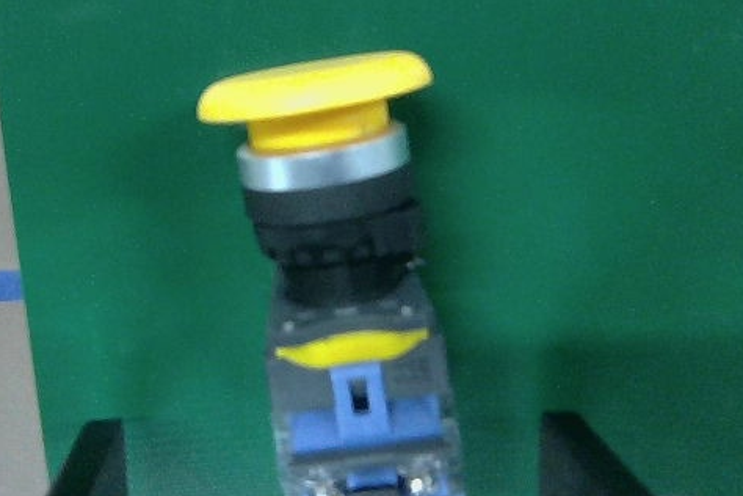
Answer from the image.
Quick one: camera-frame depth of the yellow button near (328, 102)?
12.1 cm
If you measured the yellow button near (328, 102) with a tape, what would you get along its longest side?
3.8 cm
